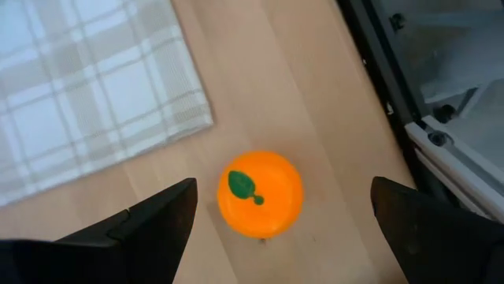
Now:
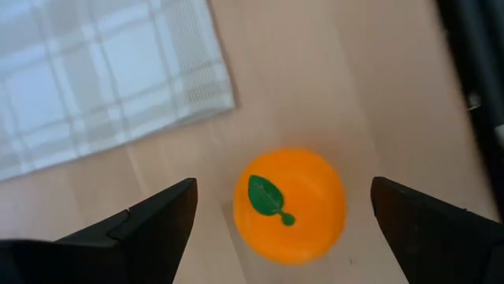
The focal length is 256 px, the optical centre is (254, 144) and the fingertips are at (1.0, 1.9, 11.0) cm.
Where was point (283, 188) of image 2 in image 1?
[254, 178]
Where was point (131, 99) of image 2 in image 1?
[127, 123]
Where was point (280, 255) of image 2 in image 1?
[255, 229]
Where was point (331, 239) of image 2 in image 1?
[293, 216]
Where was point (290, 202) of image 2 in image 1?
[259, 187]
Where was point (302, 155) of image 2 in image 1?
[266, 154]
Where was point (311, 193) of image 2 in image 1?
[274, 180]
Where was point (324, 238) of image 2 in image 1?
[286, 214]
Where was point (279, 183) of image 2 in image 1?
[251, 174]
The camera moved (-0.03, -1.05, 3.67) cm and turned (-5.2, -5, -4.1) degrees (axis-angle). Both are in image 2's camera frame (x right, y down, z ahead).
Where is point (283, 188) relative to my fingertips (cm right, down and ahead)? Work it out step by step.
Match in image 1: (254, 178)
Lens distortion: small
Corrected for the turn = (254, 178) rotated by (5.2, 5, 4.1) degrees = (275, 155)
Disparity in y = 155 - 188 = -33 px
Pixels from centre = 155 - 144 = 11 px
Depth = (focal length * move down - pixels from centre * move ahead) / disparity = (256 * (-1.05) - 11 * 3.67) / (-33) = (-268.8 - 40.37) / (-33) = -309.17 / (-33) = 9.4 cm
Right of the camera = (x - centre x) * depth / focal length = (283 - 254) * 9.4 / 256 = 1.1 cm
Down from the camera = (y - centre y) * depth / focal length = (188 - 144) * 9.4 / 256 = 1.6 cm
Offset = (right, down, depth) - fingertips = (1.1, 1.6, 9.4) - (1.0, 1.9, 11.0) = (0.1, -0.3, -1.6) cm
Between the fingers? yes
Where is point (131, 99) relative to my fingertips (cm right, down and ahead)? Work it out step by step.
Match in image 1: (127, 123)
Lens distortion: small
Corrected for the turn = (127, 123) rotated by (5.2, 5, 4.1) degrees = (155, 93)
Disparity in x = 155 - 131 = 24 px
Pixels from centre = 155 - 254 = -99 px
Depth = (focal length * move right - pixels from centre * move ahead) / disparity = (256 * (-0.03) - (-99) * 3.67) / 24 = (-7.68 - (-363.33)) / 24 = 355.65 / 24 = 14.8 cm
Right of the camera = (x - centre x) * depth / focal length = (131 - 254) * 14.8 / 256 = -7.1 cm
Down from the camera = (y - centre y) * depth / focal length = (99 - 144) * 14.8 / 256 = -2.6 cm
Offset = (right, down, depth) - fingertips = (-7.1, -2.6, 14.8) - (1.0, 1.9, 11.0) = (-8.1, -4.5, 3.8) cm
Between the fingers? no
